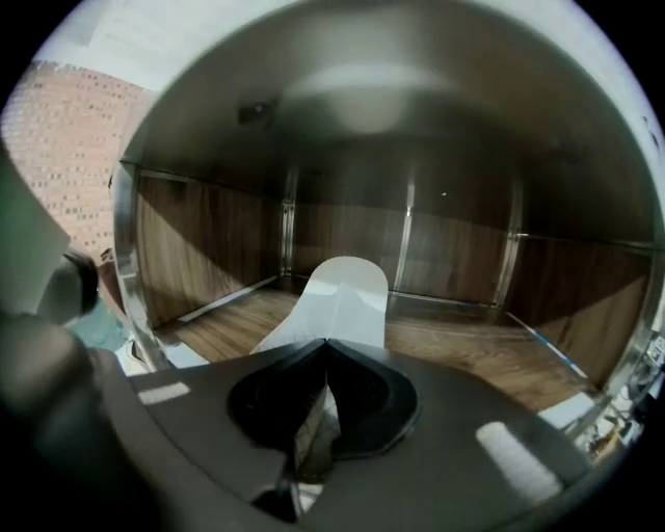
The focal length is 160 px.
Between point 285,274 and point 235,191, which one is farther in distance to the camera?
point 285,274

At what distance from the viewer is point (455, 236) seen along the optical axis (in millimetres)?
368

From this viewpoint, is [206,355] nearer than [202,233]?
Yes

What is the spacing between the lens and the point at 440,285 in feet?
1.31

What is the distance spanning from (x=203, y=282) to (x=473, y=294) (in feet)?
2.27

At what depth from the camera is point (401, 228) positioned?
15.93 inches

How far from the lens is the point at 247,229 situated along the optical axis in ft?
1.14

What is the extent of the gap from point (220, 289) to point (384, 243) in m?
0.42

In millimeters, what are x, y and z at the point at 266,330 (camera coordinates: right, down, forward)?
(-95, 103, 216)

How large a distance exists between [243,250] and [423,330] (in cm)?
41.3

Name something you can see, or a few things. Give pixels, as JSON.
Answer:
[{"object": "white slipper", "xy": [339, 296]}, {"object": "shelf", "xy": [479, 358]}]

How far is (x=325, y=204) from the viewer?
45.3 cm

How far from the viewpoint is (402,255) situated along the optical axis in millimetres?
415

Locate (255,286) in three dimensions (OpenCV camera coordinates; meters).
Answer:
(-0.191, 0.060, 0.378)

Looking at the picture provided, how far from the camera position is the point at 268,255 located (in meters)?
0.44

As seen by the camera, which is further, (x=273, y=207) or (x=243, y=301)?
(x=273, y=207)

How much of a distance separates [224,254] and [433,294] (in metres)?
0.55

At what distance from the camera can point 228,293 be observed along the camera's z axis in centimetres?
30.9
